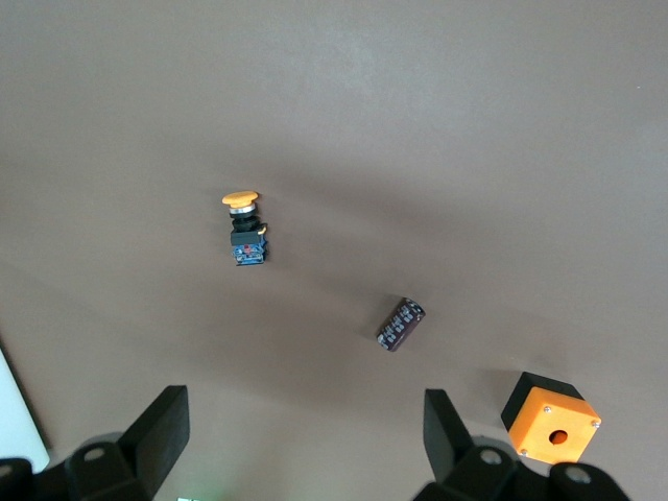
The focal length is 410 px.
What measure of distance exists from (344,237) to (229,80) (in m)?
0.212

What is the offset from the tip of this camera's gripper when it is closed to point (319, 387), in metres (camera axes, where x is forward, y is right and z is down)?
(0.379, -0.012, 0.123)

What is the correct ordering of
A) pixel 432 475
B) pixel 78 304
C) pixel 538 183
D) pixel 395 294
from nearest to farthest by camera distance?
pixel 538 183 → pixel 395 294 → pixel 78 304 → pixel 432 475

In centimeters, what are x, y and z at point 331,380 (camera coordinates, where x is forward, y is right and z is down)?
(53.7, -0.7, 17.1)

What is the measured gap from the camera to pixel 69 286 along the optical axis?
517 mm

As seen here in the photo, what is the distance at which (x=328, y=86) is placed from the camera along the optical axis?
424 millimetres

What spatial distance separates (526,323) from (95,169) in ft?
1.795

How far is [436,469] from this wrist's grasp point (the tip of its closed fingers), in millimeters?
55

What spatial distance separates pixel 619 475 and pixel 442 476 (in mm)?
606

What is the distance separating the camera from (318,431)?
1.855 feet

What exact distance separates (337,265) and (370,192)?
3.77 inches

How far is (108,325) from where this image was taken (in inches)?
20.94

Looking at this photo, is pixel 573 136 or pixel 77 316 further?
pixel 77 316

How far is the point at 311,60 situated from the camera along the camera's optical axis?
0.417 meters

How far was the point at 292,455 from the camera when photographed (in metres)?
0.582

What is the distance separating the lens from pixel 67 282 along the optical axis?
51.6 centimetres

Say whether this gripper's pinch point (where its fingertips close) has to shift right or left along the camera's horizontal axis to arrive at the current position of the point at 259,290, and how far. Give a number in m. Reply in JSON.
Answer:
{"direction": "left", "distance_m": 0.085}

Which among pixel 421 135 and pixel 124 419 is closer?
pixel 421 135

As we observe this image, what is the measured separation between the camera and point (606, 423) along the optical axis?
532 mm

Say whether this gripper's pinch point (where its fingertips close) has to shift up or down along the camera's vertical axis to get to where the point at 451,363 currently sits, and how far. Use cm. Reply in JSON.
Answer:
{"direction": "down", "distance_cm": 8.4}

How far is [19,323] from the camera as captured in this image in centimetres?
53.9

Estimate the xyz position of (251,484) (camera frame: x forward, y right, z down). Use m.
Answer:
(0.605, -0.129, 0.351)

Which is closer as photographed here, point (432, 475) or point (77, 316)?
point (77, 316)

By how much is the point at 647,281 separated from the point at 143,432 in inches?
21.60

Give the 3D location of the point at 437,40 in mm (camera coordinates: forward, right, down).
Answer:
(404, 102, -213)

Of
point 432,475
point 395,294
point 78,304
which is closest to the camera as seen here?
point 395,294

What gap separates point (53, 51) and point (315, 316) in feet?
1.358
